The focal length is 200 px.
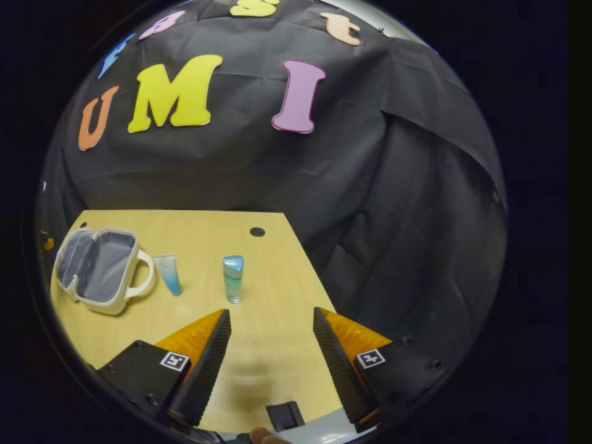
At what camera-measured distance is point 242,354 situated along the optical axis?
0.969 feet

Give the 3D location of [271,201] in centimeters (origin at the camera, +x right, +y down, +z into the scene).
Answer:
(-9.7, -9.5, 82.2)

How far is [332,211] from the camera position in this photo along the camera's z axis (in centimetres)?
94.7

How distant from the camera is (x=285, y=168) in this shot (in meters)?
0.76

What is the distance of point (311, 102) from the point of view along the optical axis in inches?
24.50

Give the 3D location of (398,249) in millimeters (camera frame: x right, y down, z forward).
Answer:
(444, 120, 783)

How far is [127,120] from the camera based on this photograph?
431mm

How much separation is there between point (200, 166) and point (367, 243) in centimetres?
81.3

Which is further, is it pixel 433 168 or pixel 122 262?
pixel 433 168

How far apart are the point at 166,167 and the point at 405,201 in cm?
93.3

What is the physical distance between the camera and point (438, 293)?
23.27 inches

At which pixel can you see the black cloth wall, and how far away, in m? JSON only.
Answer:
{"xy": [308, 179], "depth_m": 0.813}

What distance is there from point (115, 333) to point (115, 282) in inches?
5.93

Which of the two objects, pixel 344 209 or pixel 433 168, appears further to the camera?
pixel 344 209

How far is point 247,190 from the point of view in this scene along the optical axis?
758mm

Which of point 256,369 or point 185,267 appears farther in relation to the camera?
point 185,267

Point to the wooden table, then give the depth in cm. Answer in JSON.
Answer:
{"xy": [259, 277], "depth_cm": 50.4}

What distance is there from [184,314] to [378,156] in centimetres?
97.5

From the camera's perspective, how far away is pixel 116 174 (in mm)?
509
